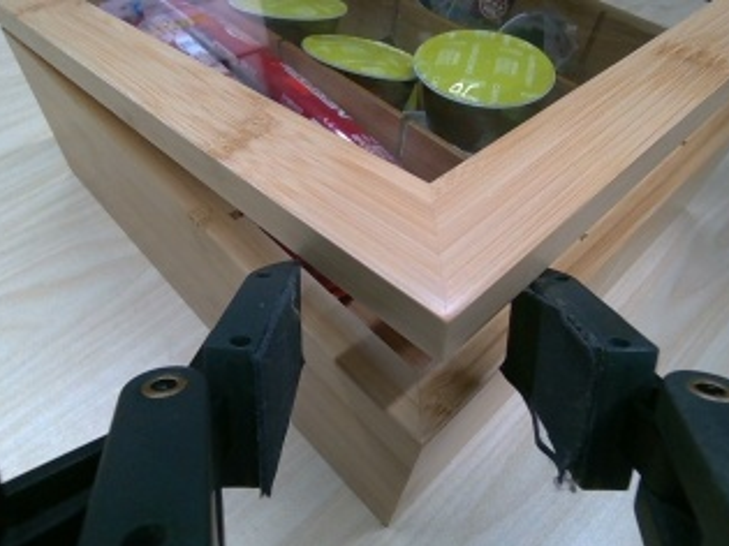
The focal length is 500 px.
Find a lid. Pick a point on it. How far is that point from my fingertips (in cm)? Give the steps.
Where the fingertips would meet: pixel (411, 306), depth ≈ 11.2 cm
Lid: pixel (482, 68), depth ≈ 18.5 cm
Forward = object depth - fingertip depth = 18.5 - 11.2 = 7.3 cm
Right of the fingertips ≈ 3.3 cm
Down from the fingertips ≈ -8.4 cm
Total distance = sqrt(forward^2 + right^2 + down^2) = sqrt(7.3^2 + 3.3^2 + (-8.4)^2) = 11.6 cm
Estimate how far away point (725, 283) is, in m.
0.235
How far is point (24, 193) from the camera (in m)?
0.245
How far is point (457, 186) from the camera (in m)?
0.090
